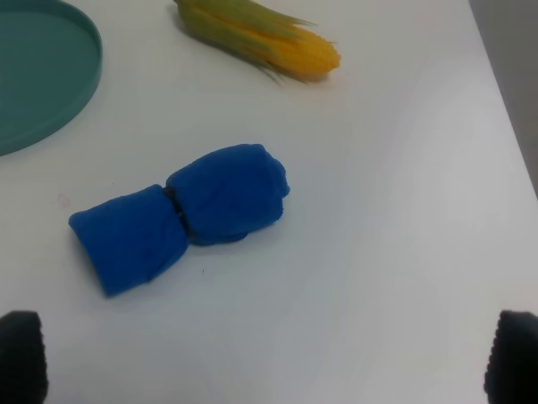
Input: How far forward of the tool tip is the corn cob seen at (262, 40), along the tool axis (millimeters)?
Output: ~432 mm
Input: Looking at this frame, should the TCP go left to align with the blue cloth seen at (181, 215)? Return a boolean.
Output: true
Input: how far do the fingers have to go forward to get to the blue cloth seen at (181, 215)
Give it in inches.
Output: ~10.4 in
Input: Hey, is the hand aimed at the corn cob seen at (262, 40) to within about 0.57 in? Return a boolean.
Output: false
